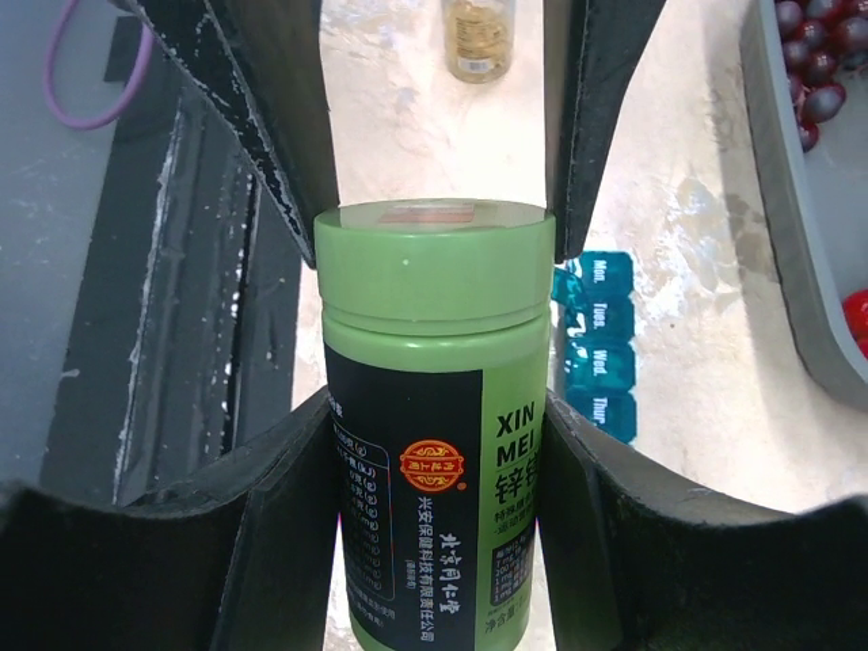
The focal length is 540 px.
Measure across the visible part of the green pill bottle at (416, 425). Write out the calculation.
Physical size: about 4.4 cm
Edge pixels: (334, 425), (541, 425)
Apparent size = 541 - 334 = 207 px
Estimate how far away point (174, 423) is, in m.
0.330
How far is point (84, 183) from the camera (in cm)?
38.6
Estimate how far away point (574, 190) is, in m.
0.101
